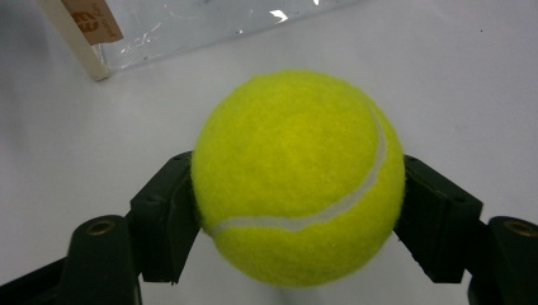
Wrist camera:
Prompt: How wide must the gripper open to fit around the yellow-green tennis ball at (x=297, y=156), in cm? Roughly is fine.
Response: 6cm

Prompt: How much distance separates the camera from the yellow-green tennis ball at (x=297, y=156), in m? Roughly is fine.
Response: 0.07m

